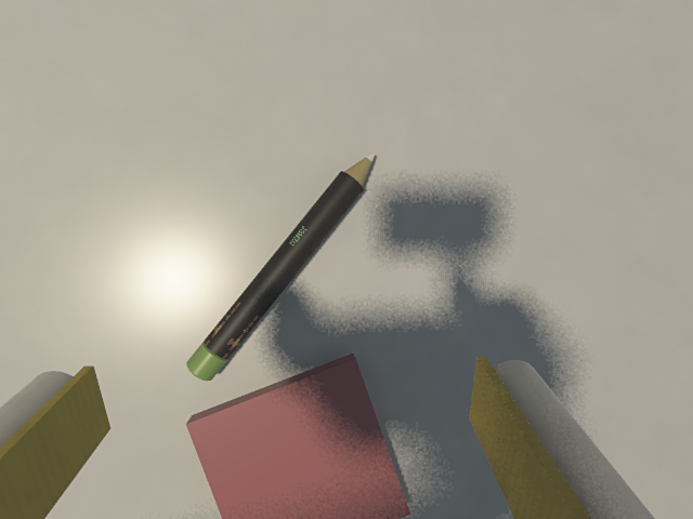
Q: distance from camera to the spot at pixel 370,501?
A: 18.9 centimeters.
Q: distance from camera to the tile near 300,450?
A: 18.4 centimeters.
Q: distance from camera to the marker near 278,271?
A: 17.7 centimeters.
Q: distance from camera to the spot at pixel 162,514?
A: 18.6 centimeters.
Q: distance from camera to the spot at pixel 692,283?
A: 22.2 centimeters.
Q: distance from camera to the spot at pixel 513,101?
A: 20.5 centimeters.
